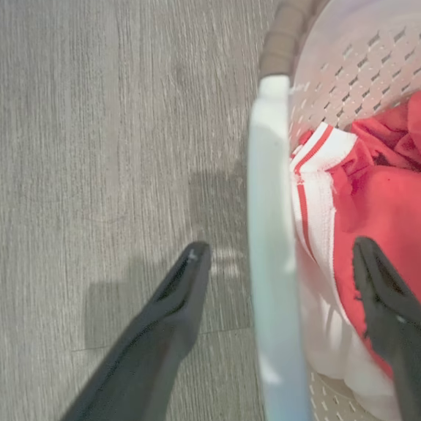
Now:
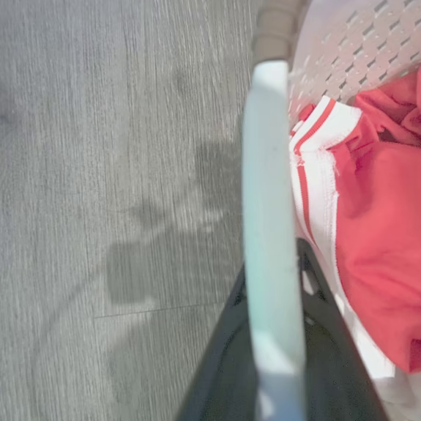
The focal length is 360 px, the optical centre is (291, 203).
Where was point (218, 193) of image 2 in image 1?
[223, 200]
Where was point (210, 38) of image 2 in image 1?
[214, 26]
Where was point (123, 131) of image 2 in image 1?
[113, 128]
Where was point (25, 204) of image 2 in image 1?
out of view
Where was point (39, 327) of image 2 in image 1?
[6, 363]
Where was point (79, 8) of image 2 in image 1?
out of view
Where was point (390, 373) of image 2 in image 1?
out of view
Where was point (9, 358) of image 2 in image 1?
out of view
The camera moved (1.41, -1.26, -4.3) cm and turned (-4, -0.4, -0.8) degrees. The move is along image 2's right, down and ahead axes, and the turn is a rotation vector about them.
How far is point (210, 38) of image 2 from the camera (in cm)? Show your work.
Match in image 1: (214, 26)
Lens distortion: small
Without the rotation = (214, 26) rotated by (4, 0.4, 0.8) degrees = (216, -7)
Shift in y = -7 - 38 = -45 px
Pixels from centre = -7 - 203 = -210 px
Depth = (focal length * move down - pixels from centre * move ahead) / shift = (360 * (-1.26) - (-210) * (-4.3)) / (-45) = (-453.6 - 903) / (-45) = -1356.6 / (-45) = 30.1 cm
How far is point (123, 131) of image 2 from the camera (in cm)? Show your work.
Match in image 1: (113, 128)
Lens distortion: small
Without the rotation = (113, 128) rotated by (4, 0.4, 0.8) degrees = (114, 99)
Shift in y = 99 - 131 = -32 px
Pixels from centre = 99 - 203 = -104 px
Depth = (focal length * move down - pixels from centre * move ahead) / shift = (360 * (-1.26) - (-104) * (-4.3)) / (-32) = (-453.6 - 447.2) / (-32) = -900.8 / (-32) = 28.1 cm
